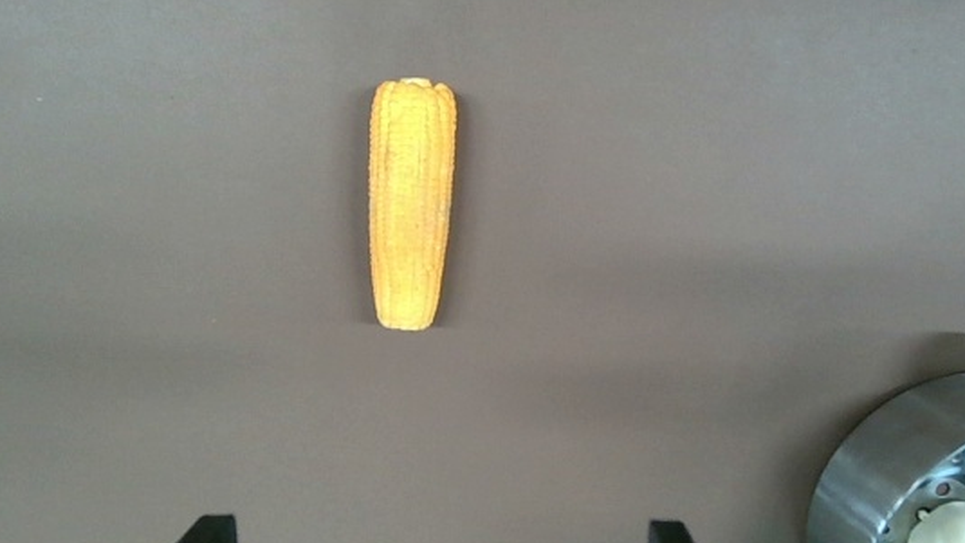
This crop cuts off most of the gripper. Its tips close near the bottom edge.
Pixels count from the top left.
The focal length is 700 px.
1. How close are the fingertips to the yellow-orange corn cob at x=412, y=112, distance-wise in inches?
11.3 in
